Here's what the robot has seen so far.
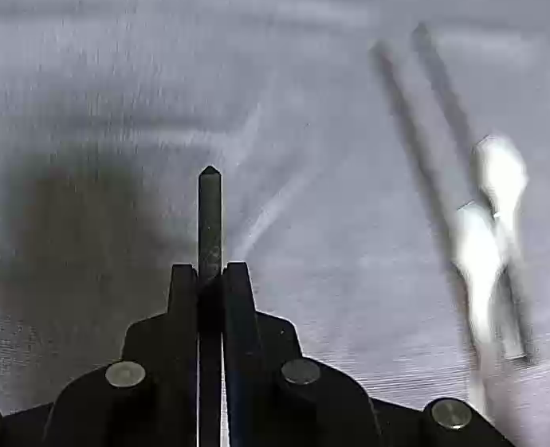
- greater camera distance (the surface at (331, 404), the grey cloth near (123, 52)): the grey cloth near (123, 52)
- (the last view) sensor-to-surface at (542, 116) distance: 33.9 cm
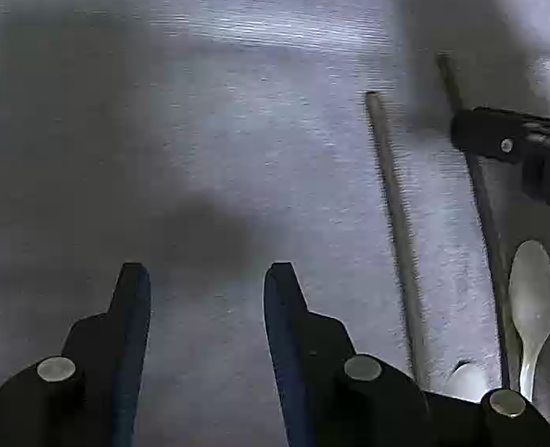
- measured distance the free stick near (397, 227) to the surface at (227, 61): 10.2 cm
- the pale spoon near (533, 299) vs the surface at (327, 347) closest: the surface at (327, 347)
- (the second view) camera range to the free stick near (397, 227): 20.9 cm
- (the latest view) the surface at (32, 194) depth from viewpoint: 16.8 cm
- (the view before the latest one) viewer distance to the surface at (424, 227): 27.2 cm
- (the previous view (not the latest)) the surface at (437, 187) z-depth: 28.6 cm
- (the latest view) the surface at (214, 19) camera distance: 20.0 cm
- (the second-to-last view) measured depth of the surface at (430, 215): 27.7 cm
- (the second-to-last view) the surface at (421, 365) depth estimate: 24.0 cm
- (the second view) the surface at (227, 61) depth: 19.8 cm
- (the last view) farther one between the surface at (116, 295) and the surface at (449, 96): the surface at (449, 96)
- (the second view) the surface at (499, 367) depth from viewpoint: 21.7 cm
